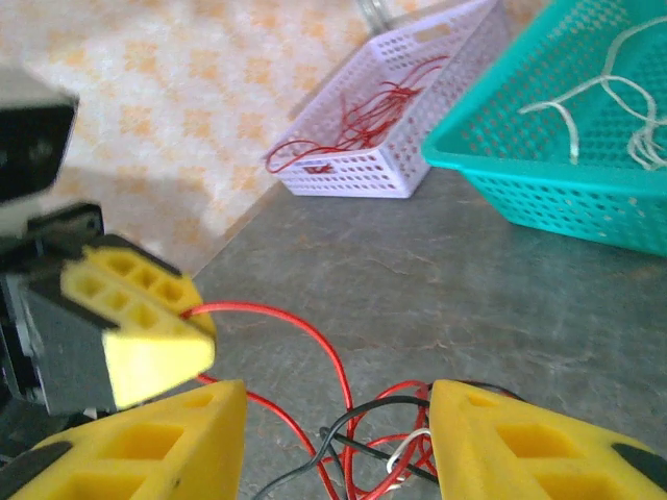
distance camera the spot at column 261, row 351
43.9 cm
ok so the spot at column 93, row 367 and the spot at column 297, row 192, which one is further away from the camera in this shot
the spot at column 297, row 192
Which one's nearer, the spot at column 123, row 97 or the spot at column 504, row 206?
the spot at column 504, row 206
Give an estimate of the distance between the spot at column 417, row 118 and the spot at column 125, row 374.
40.6 cm
